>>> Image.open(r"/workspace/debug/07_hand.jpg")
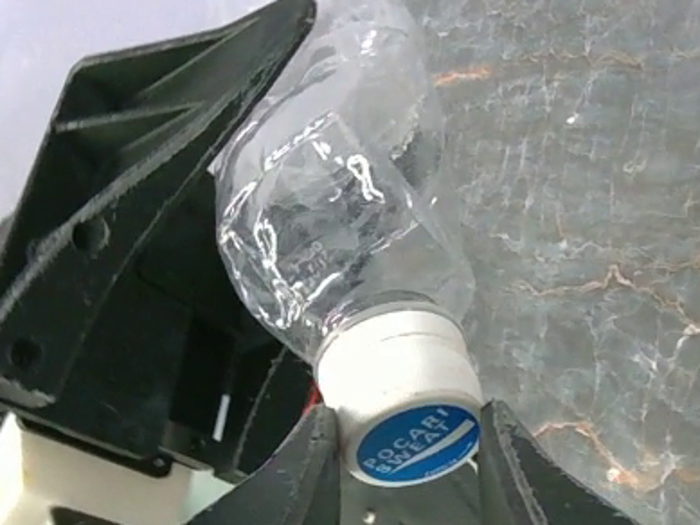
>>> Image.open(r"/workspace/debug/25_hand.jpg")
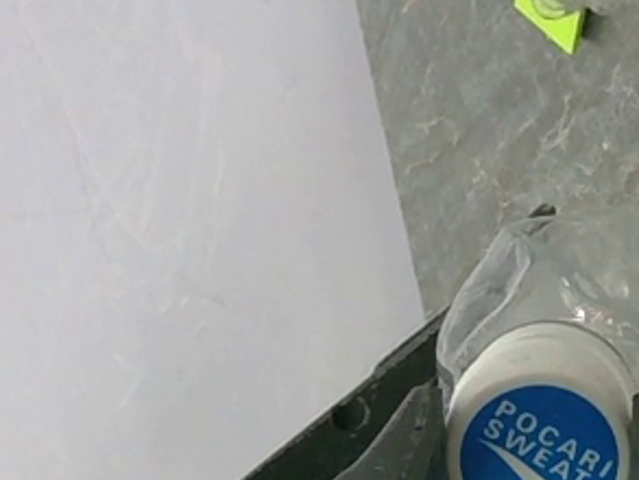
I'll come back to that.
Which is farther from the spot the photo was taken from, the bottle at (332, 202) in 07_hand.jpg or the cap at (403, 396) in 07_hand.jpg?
The bottle.

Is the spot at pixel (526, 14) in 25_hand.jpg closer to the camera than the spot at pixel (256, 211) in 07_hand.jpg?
No.

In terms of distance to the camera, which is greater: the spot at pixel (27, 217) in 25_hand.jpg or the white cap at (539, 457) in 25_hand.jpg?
The spot at pixel (27, 217) in 25_hand.jpg.

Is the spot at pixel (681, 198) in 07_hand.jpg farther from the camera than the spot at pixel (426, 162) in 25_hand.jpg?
No.

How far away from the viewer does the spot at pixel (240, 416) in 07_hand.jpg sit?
Around 238mm.

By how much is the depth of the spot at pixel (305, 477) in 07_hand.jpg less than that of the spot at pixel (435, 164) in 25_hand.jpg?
547mm.

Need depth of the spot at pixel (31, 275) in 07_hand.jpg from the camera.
Around 192mm.

